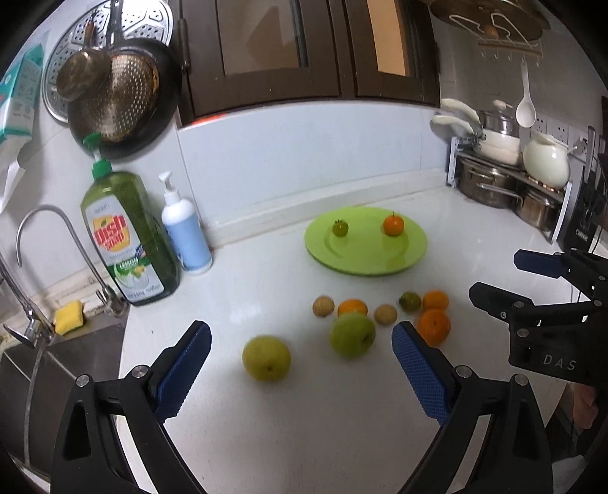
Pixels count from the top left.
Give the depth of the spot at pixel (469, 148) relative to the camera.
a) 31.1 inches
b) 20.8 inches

b

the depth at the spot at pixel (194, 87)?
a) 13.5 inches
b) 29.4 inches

a

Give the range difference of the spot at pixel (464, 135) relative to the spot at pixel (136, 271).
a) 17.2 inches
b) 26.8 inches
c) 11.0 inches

c

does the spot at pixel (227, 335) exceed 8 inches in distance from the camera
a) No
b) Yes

b

